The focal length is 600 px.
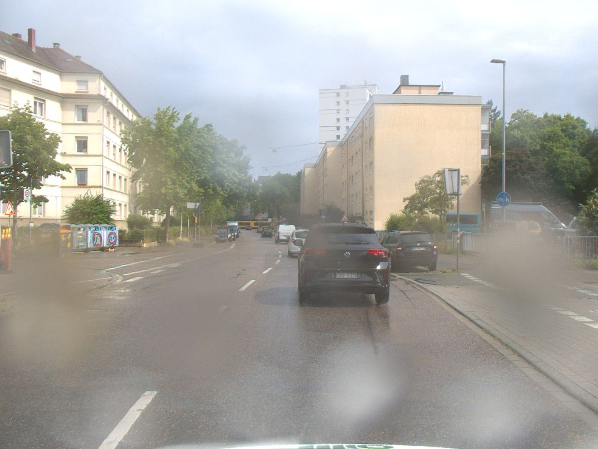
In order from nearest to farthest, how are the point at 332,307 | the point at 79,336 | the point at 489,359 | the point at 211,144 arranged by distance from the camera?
the point at 489,359, the point at 79,336, the point at 332,307, the point at 211,144

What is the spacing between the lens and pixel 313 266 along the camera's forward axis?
10993 millimetres

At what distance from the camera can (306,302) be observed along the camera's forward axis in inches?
433

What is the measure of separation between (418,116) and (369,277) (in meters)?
60.5

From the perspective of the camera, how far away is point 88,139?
60.9 metres

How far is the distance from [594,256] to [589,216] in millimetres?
1401

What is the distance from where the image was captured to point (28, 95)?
185 ft

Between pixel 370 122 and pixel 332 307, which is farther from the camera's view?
pixel 370 122

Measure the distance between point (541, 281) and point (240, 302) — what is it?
9.15 meters

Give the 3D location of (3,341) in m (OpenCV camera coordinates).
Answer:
(-4.03, 1.52, 8.33)

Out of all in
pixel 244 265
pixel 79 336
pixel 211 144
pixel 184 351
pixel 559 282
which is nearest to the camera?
pixel 184 351

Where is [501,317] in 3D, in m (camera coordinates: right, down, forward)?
(3.18, 1.39, 9.41)

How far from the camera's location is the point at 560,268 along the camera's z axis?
20.2 metres

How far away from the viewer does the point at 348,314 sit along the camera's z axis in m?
10.8

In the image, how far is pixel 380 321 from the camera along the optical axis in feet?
35.3

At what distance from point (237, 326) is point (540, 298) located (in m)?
6.89

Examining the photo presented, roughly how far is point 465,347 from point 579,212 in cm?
1754

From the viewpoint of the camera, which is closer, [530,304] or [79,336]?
[79,336]

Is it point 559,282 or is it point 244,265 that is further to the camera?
point 244,265

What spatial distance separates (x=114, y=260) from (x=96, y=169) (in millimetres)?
35108

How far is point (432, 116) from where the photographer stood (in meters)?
68.8

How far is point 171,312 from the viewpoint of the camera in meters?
10.8

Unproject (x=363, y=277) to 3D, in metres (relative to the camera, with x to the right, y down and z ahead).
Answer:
(1.16, 0.91, 10.86)
